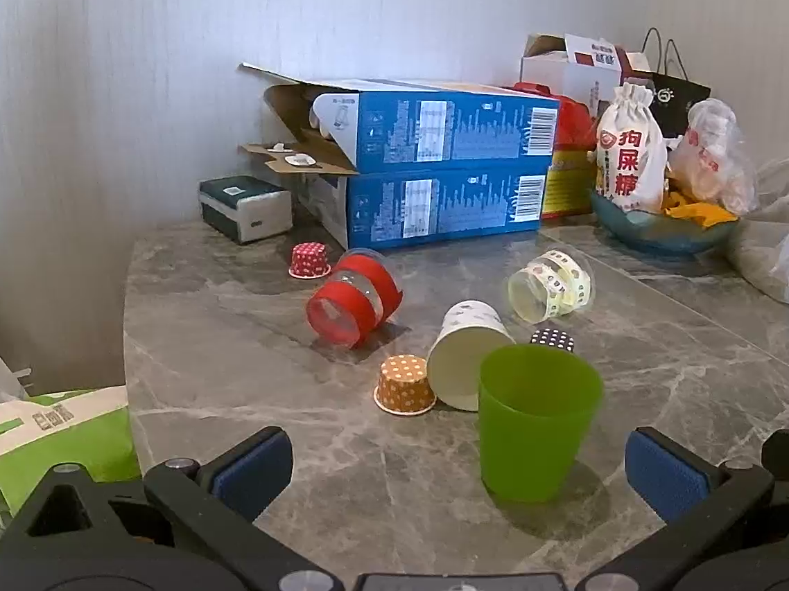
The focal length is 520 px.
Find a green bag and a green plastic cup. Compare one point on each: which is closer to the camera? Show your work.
Green bag: at (53, 450), depth ≈ 36.3 cm
Green plastic cup: at (536, 420), depth ≈ 26.6 cm
Comparison: 26.6 < 36.3
Closer: green plastic cup
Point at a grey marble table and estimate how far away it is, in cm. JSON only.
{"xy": [701, 377], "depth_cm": 44.7}
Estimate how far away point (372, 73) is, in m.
0.797
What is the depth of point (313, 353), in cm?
44.1
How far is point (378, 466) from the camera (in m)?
0.331
